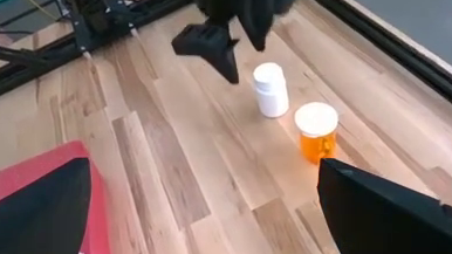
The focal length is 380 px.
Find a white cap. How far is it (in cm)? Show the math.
Location: (316, 117)
Edge pixels: (297, 124), (338, 114)
Size in the image = √((338 - 297)² + (124 - 114)²) = 42 px
Physical size ≈ 4.5 cm
Distance from the camera = focal length × physical size / size in the image = 380 × 4.5 / 42 = 40.7 cm
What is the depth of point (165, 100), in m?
0.62
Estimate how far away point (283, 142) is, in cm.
49.5
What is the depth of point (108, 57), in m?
0.76
